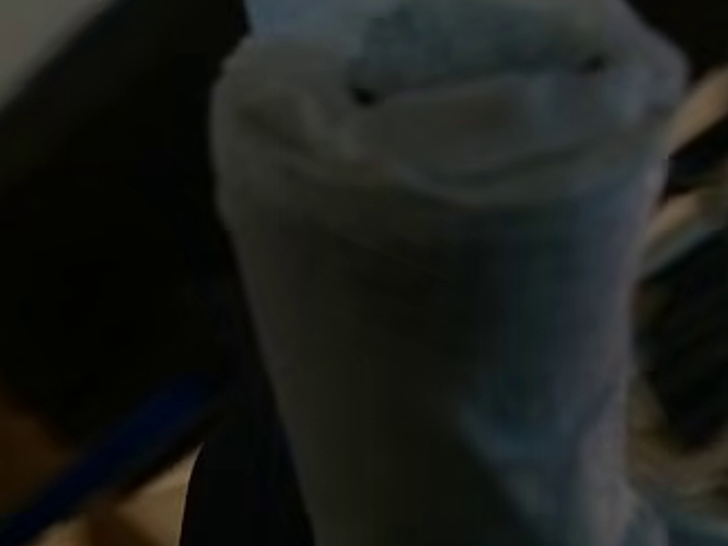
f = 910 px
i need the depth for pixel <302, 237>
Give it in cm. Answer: 6.0 cm.
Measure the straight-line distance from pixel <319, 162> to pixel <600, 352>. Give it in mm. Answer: 23 mm.
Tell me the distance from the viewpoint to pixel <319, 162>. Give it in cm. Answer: 6.4 cm.
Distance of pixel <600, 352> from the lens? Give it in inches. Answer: 2.4 in.
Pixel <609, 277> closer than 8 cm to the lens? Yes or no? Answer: Yes.
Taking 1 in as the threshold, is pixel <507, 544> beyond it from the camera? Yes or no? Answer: Yes.
